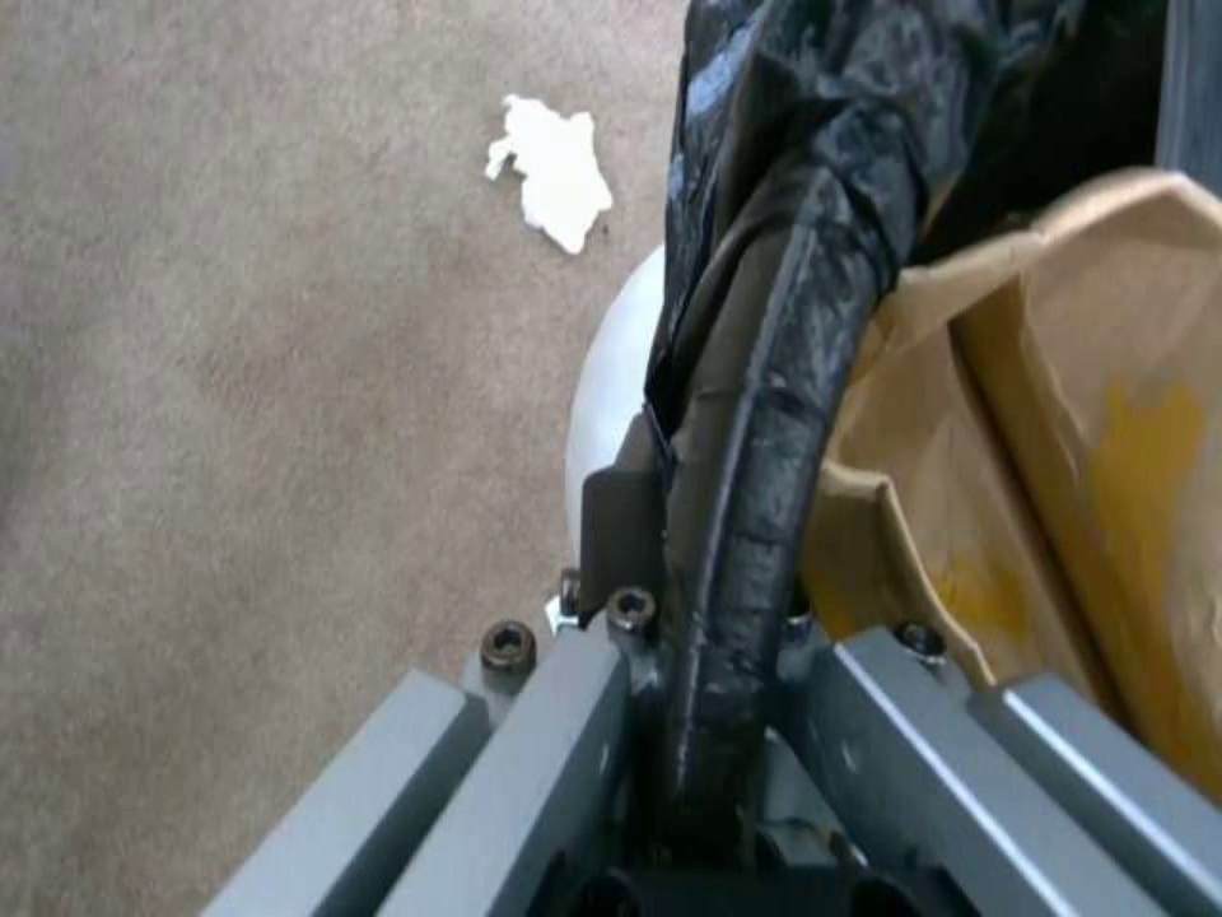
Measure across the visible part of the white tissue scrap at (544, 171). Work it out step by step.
True size ≈ 10.1 cm
Edge pixels: (522, 205), (585, 113)
Size in the image = √((585 − 522)² + (205 − 113)²) = 112 px
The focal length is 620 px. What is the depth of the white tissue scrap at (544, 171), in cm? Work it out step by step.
Distance = focal length × true size / size in the image = 620 × 10.1 / 112 = 55.9 cm
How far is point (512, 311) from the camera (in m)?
0.496
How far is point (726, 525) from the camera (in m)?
0.074
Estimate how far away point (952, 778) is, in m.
0.068
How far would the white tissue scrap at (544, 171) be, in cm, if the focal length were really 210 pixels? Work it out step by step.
Distance = focal length × true size / size in the image = 210 × 10.1 / 112 = 18.9 cm
